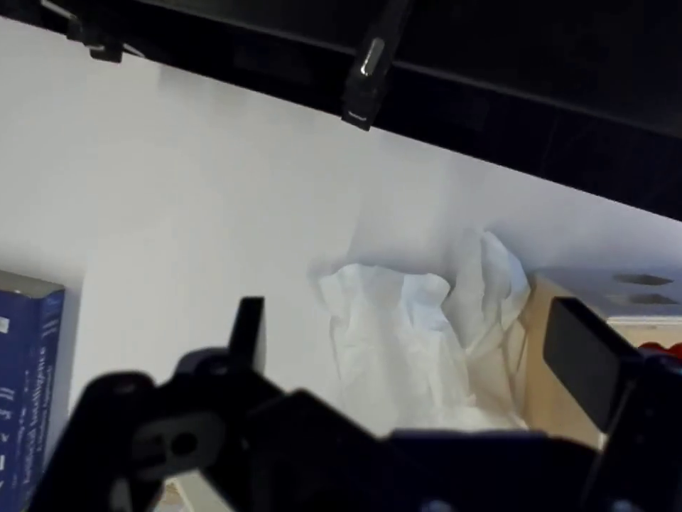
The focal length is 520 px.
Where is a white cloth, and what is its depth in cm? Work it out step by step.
Pixel: (427, 340)
Edge pixels: (331, 338), (522, 328)
Apparent size = √((522 − 331)² + (338 − 328)²) = 191 px
True size ≈ 15.9 cm
Depth = focal length × true size ÷ apparent size = 520 × 15.9 ÷ 191 = 43.3 cm
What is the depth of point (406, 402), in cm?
44.5
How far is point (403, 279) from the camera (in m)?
0.427
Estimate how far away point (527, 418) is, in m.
0.423
